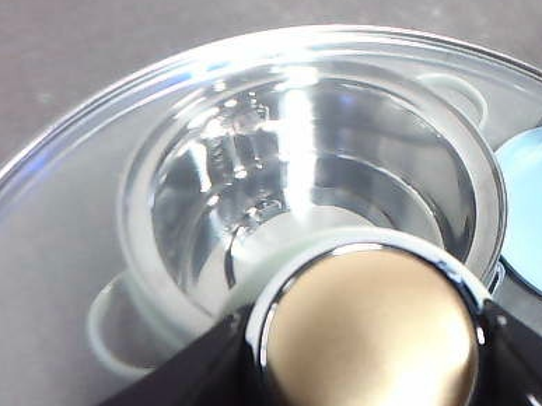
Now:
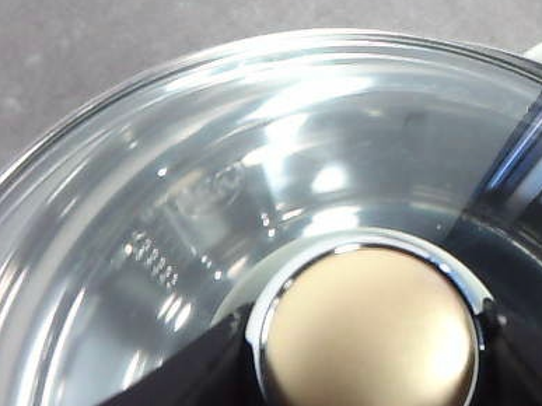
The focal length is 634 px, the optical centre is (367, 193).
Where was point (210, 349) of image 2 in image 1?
on the gripper
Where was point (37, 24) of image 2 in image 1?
[152, 49]
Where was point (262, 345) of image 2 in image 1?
moved
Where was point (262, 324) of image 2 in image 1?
moved
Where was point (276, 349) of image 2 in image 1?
moved
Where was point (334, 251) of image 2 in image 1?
moved
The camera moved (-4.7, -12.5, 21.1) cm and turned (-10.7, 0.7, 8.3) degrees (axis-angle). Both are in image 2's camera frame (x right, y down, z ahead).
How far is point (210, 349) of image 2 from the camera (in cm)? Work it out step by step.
Match in image 1: it moves with the camera, so can't triangulate
Depth by eye ≈ 10.6 cm
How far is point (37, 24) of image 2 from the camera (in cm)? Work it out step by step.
Match in image 1: (152, 49)
Lens distortion: small
Corrected for the turn = (152, 49) rotated by (10.7, -0.7, -8.3) degrees = (102, -47)
Parallax in y = -47 - 24 = -71 px
Pixels from centre = -47 - 193 = -240 px
Depth = (focal length * move down - pixels from centre * move ahead) / parallax = (634 * (-12.5) - (-240) * 21.1) / (-71) = (-7925 - (-5064)) / (-71) = -2861 / (-71) = 40.3 cm
